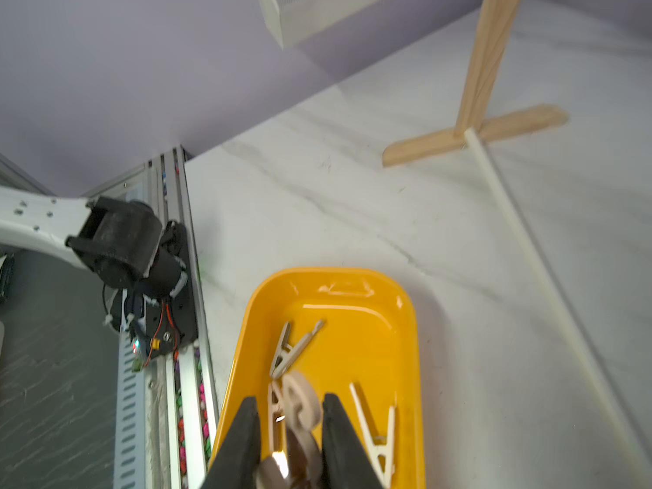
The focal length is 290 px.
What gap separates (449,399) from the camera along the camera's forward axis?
289 millimetres

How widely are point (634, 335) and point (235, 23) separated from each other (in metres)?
0.623

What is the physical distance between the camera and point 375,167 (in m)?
0.451

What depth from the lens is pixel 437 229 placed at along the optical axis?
38.0 centimetres

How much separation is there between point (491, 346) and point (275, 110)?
21.40 inches

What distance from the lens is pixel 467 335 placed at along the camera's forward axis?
314 mm

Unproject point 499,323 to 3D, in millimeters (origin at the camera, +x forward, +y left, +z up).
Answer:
(316, -168, -73)

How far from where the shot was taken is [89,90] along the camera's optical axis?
1.502ft

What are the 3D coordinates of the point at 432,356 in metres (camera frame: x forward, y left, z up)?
(0.310, -0.103, -0.104)

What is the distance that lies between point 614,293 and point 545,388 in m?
0.112

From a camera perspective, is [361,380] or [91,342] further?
[91,342]

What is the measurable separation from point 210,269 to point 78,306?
23.6 cm

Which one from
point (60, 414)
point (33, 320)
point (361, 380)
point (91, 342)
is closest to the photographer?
point (361, 380)

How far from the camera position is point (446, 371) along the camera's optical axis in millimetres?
301

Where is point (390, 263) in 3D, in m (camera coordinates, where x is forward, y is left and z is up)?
(0.368, -0.075, -0.022)

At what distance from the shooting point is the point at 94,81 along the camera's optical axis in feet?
1.482

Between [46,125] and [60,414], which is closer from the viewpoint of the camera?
[60,414]

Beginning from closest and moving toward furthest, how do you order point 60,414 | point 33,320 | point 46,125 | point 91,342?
point 60,414 < point 91,342 < point 33,320 < point 46,125

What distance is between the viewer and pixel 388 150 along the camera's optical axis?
44.7cm

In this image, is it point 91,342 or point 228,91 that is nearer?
point 91,342

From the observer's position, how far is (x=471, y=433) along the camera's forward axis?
274 mm

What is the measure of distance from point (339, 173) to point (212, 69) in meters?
0.305

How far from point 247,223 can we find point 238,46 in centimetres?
30.5
